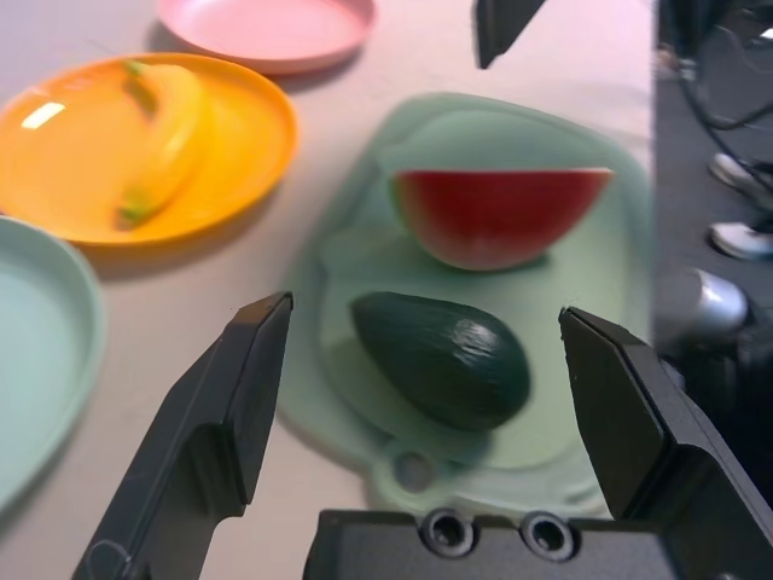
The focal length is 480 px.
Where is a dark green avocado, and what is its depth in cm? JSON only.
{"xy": [449, 355], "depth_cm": 20.6}
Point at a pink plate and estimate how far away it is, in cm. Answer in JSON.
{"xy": [283, 36], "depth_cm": 44.4}
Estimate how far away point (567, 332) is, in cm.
12.2
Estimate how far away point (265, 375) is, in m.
0.10
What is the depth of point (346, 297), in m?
0.29
